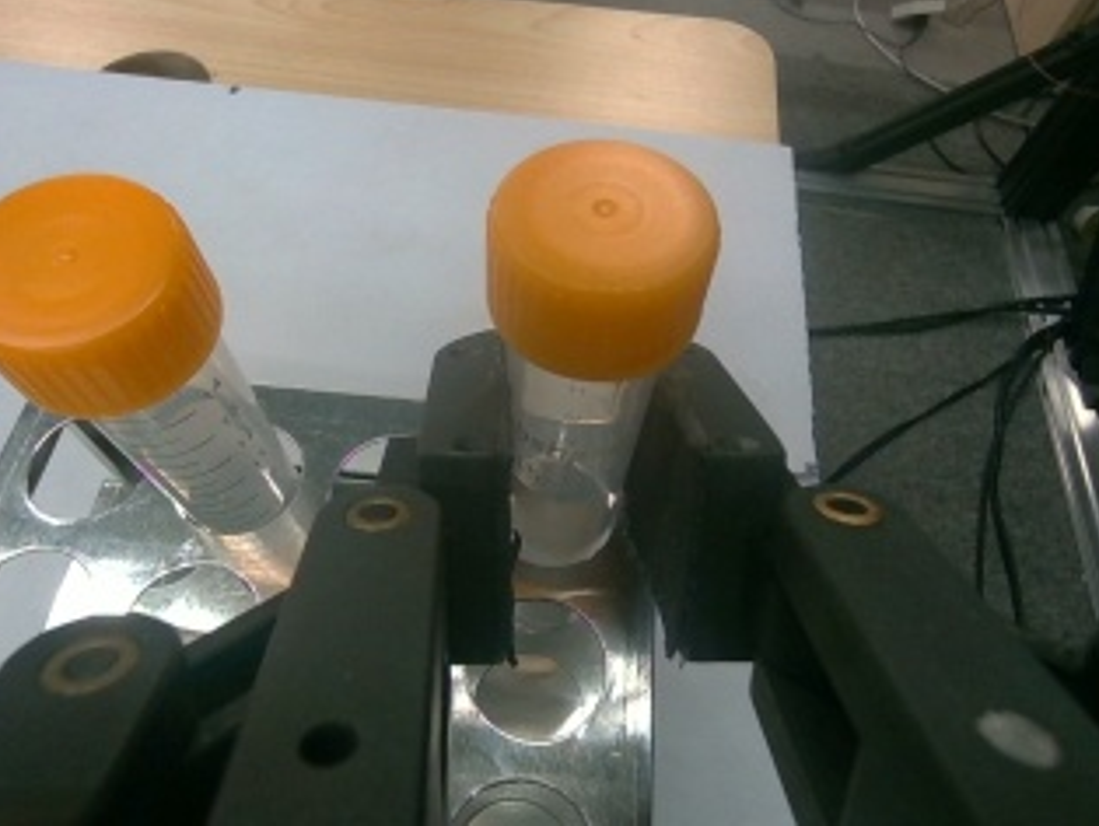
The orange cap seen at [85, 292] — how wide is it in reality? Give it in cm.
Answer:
About 2.2cm
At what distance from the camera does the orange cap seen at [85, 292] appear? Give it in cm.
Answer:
About 6.6cm
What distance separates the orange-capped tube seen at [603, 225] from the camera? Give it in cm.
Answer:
About 6.2cm
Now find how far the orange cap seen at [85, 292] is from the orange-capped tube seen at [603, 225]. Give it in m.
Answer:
About 0.045m
